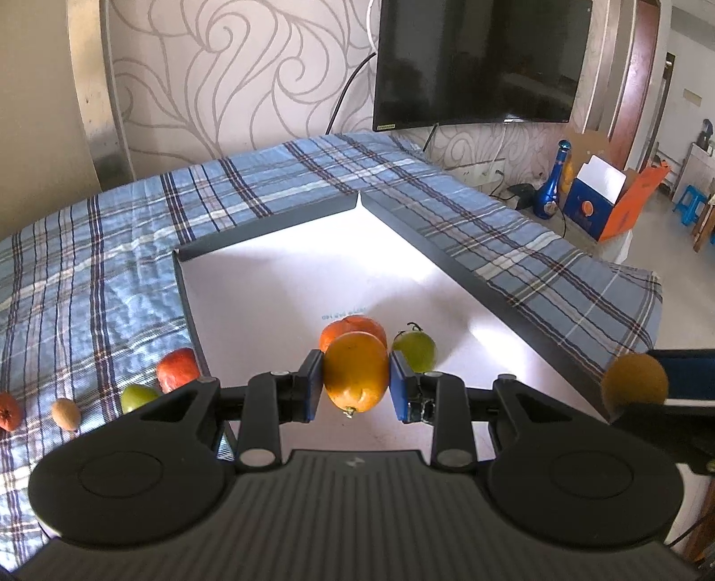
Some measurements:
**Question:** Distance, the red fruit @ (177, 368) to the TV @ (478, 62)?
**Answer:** about 81.3 centimeters

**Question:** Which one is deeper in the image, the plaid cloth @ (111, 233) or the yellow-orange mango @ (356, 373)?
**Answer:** the plaid cloth

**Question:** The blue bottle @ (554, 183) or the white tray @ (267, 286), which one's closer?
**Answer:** the white tray

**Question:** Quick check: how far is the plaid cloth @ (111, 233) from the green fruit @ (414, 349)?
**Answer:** about 35.2 centimeters

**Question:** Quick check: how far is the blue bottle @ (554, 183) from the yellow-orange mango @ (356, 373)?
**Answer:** about 121.7 centimeters

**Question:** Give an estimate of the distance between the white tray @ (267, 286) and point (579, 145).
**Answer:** about 139.8 centimeters

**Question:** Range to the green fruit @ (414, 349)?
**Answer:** about 18.6 centimeters

